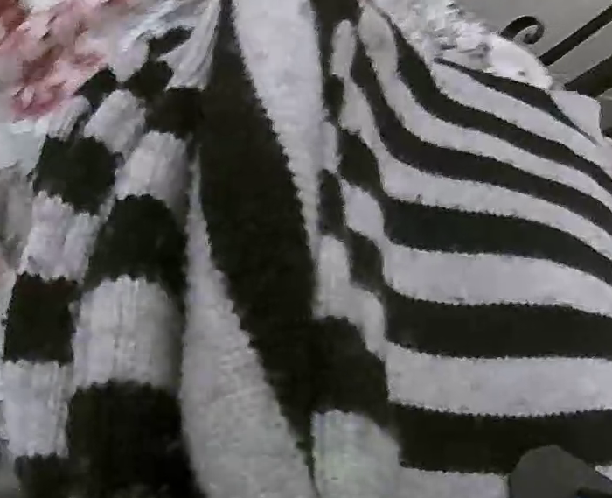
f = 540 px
Q: Check whether the distance from the camera to the point at x=490, y=402 exceeds 67 millimetres.
A: yes
Q: How far is the point at x=501, y=62 located from the point at x=224, y=437? Write numbers in words.
A: two hundred sixty-four millimetres
Q: Of the point at x=474, y=358 and the point at x=224, y=437, is the latter farther from the camera?
A: no
Q: Based on this photo, what's the distance between the point at x=98, y=479 and the point at x=490, y=402? Write numbers in words.
A: eighty millimetres
Q: Range to the point at x=121, y=473? Write numbers in words.
A: sixty-two millimetres
Q: Need depth of the point at x=98, y=479 from the camera. Write numbers in words.
A: sixty-two millimetres
Q: Distance of the point at x=121, y=473 relative to the point at x=272, y=459? Write numbers in words.
A: twenty millimetres
